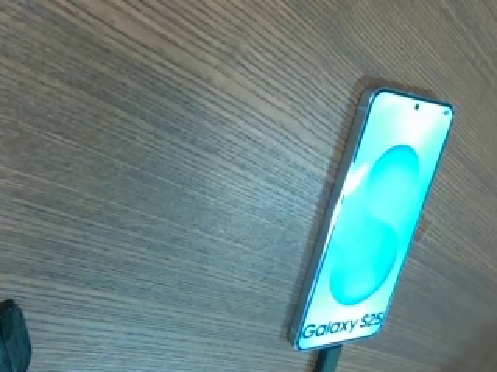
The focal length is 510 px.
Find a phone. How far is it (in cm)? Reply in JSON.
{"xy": [401, 126], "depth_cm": 25.7}
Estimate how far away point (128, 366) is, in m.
0.212
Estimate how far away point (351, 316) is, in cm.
28.4
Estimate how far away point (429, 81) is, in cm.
27.2
